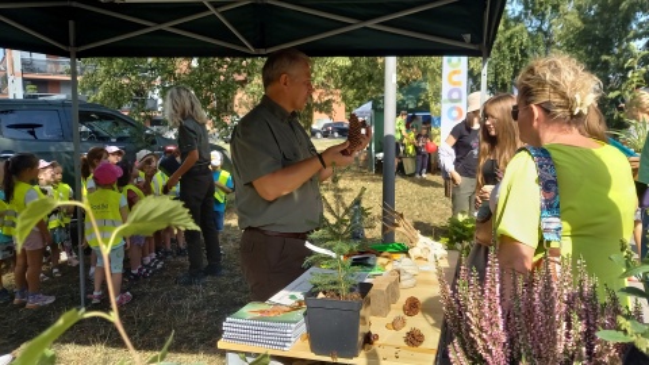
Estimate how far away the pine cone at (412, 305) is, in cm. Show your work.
Edge pixels: (411, 296), (411, 316)
Physical size ≈ 7.2 cm
Apparent size = 316 − 296 = 20 px
Focal length ≈ 560 px
Depth = focal length × physical size ÷ apparent size = 560 × 7.2 ÷ 20 = 201.6 cm
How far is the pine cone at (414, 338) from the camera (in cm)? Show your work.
Edge pixels: (403, 337), (424, 337)
Physical size ≈ 6.3 cm
Apparent size = 424 − 403 = 21 px
Depth = focal length × physical size ÷ apparent size = 560 × 6.3 ÷ 21 = 168.0 cm
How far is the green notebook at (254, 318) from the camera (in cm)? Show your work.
Edge pixels: (227, 316), (303, 319)
Physical size ≈ 24.1 cm
Apparent size = √((303 − 227)² + (319 − 316)²) = 76 px
Depth = focal length × physical size ÷ apparent size = 560 × 24.1 ÷ 76 = 177.6 cm
